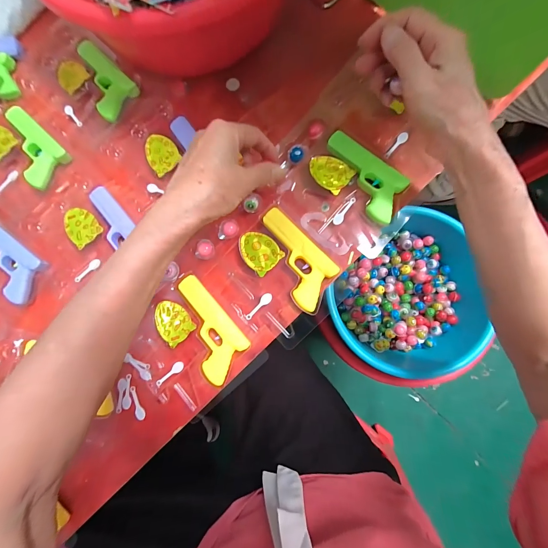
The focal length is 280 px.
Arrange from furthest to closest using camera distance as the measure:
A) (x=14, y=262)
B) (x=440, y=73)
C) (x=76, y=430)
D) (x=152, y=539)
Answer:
(x=152, y=539) > (x=14, y=262) > (x=440, y=73) > (x=76, y=430)

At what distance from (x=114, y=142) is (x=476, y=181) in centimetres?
42.2

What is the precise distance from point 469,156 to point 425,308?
0.345 metres

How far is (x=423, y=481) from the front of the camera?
33.12 inches

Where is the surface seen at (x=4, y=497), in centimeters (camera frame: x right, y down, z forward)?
(-16.4, 13.6, 16.8)

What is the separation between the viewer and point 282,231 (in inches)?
12.56

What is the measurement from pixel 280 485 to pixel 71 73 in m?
0.614

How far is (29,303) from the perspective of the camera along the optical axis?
34.8 centimetres

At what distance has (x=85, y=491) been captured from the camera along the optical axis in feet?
1.071

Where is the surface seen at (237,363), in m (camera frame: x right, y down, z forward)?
(-0.042, 0.102, 0.315)

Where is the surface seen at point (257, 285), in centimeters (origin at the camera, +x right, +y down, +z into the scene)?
(-2.0, 1.3, 33.0)

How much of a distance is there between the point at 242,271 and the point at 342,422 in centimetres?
30.2

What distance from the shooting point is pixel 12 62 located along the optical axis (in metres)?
0.399

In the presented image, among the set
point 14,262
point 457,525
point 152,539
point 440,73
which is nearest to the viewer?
point 440,73

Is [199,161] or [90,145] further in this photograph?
[90,145]

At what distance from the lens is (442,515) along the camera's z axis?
2.616 ft

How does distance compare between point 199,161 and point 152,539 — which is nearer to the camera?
point 199,161

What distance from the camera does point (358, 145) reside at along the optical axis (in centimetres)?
32.9

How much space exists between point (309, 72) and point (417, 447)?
3.465 ft

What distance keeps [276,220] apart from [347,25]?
29.9 centimetres

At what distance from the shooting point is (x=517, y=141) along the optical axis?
94.9 cm

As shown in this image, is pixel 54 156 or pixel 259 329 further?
pixel 54 156

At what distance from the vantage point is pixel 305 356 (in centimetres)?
46.8
